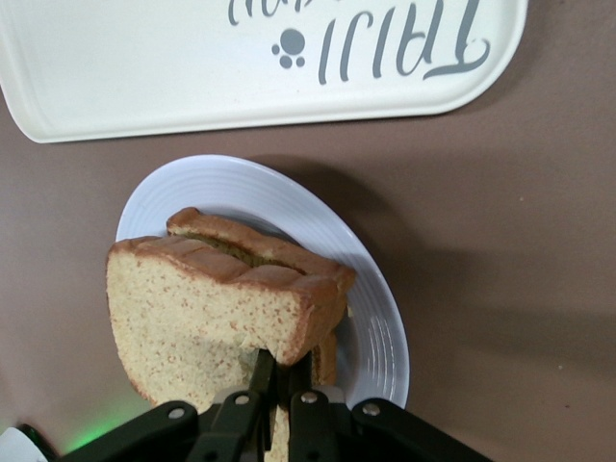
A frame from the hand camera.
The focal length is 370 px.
Question: Could you work out the distance between the slice at (192, 318) and the plate at (377, 332)? (Unit: cm)
Answer: 8.9

Question: How far would I have to move to get from point (298, 382) to point (522, 378) in a straight line? (Unit: cm)
Answer: 13.3

Question: What is the distance between point (205, 45) and point (44, 37), measured point to point? (Unit: cm)
Answer: 15.8

